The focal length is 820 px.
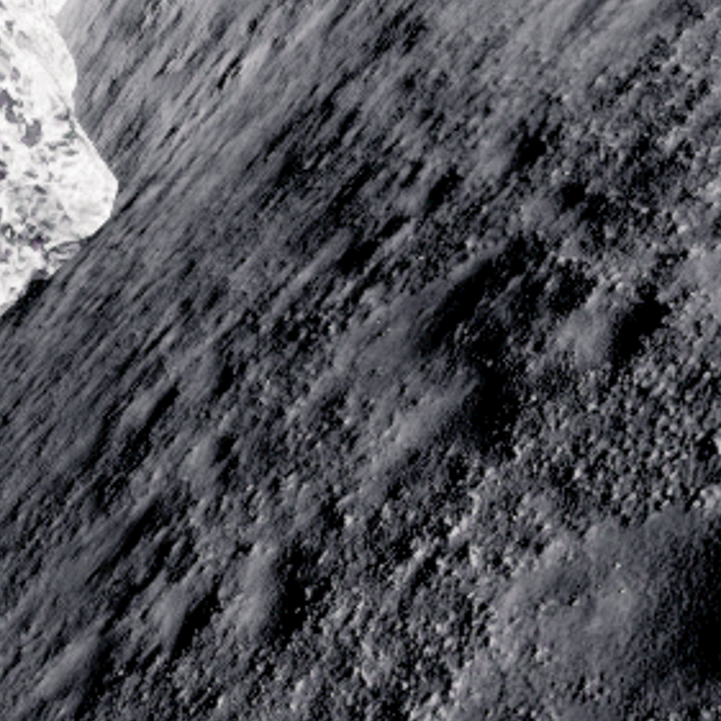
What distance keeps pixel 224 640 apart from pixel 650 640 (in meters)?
3.25

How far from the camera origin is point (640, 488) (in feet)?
17.6

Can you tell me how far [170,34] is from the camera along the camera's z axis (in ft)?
84.9

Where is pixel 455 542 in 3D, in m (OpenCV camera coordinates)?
(0.65, 1.31, 5.81)

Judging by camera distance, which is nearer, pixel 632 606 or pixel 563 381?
pixel 632 606

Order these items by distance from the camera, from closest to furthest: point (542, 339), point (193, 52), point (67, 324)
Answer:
point (542, 339) < point (67, 324) < point (193, 52)

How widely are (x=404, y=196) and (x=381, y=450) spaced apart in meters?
4.46

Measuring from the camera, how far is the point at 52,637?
25.1ft

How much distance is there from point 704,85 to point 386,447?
4.54 metres

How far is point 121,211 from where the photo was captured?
1806 cm

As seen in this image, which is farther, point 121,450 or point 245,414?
point 121,450

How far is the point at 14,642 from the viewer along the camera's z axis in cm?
799

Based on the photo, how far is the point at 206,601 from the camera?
6769mm

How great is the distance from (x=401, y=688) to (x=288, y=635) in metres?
1.21

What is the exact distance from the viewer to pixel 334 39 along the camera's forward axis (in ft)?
56.5

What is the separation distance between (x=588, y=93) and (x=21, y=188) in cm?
1113

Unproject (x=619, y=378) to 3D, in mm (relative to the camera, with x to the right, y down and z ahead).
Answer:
(1784, 195, 6258)

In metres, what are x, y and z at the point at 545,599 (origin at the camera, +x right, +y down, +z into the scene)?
(1.11, 1.48, 5.05)

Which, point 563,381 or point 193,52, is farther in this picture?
point 193,52

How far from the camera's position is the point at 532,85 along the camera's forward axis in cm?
1087

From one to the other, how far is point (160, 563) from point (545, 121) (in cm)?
633

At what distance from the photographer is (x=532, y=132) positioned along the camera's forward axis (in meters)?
9.99

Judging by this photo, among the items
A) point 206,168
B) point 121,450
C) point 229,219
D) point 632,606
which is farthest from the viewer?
point 206,168
